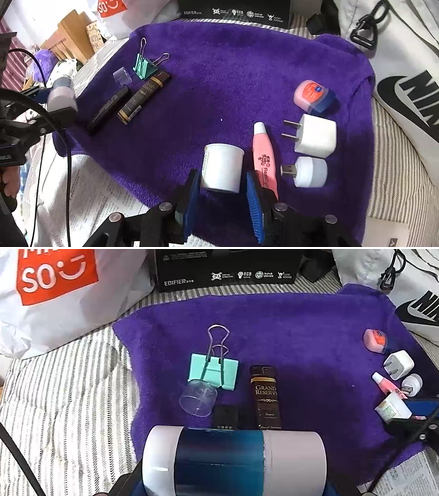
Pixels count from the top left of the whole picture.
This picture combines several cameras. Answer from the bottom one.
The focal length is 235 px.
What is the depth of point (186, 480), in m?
0.084
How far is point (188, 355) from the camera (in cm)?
22.2
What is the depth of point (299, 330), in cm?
26.4
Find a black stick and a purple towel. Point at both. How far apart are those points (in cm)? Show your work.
Black stick: pixel (225, 417), depth ≈ 18.2 cm
Purple towel: pixel (314, 339), depth ≈ 25.9 cm
Difference in the image plane ≈ 13.0 cm
Depth difference = 25.9 - 18.2 = 7.7 cm
Straight-line distance = √(difference in the image plane² + depth difference²) = √(13.0² + 7.7²) = 15.1 cm
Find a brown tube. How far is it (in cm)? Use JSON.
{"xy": [267, 398], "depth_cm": 19.6}
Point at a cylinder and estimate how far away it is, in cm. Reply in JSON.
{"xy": [223, 468], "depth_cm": 8.4}
